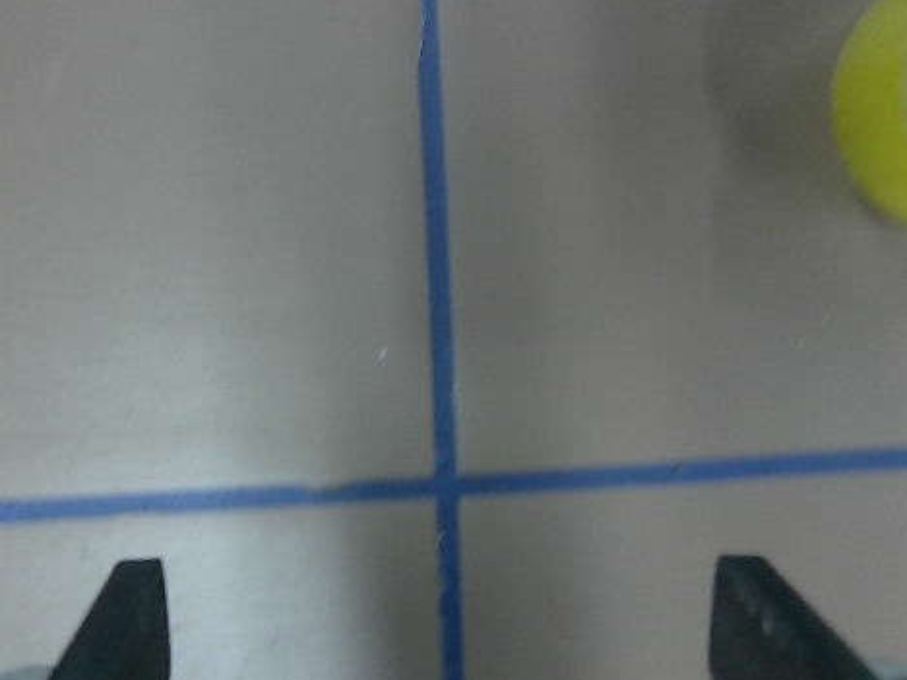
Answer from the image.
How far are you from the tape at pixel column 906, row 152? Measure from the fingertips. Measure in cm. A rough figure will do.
29 cm
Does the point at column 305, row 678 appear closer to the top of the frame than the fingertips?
no
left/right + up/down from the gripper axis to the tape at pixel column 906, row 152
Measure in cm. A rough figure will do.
right by 19 cm / up by 8 cm
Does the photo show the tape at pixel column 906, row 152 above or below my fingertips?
above
